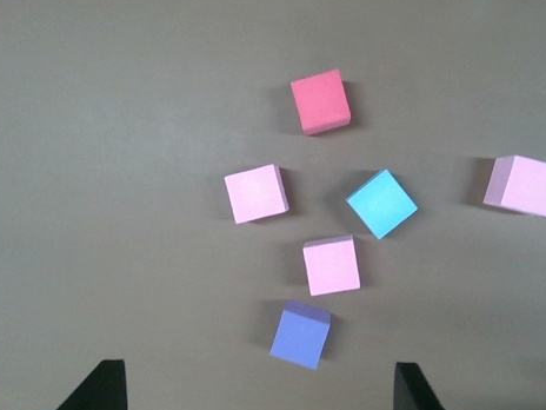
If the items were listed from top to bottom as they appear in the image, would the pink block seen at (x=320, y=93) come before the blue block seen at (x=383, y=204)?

yes

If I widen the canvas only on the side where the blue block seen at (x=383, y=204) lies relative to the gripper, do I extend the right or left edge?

right

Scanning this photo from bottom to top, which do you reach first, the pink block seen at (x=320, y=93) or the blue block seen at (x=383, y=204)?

the blue block

